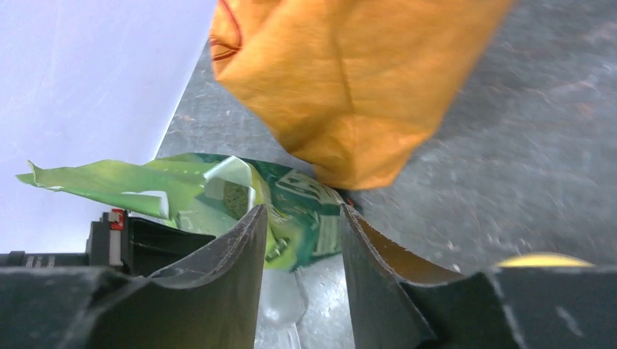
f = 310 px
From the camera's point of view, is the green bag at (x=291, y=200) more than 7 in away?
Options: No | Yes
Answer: Yes
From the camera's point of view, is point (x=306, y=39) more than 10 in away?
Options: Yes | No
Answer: No
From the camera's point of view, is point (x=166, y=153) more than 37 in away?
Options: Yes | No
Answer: No
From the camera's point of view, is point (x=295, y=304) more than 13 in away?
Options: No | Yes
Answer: Yes
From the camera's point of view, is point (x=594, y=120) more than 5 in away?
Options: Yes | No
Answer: Yes
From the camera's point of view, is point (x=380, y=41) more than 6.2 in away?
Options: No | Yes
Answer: Yes
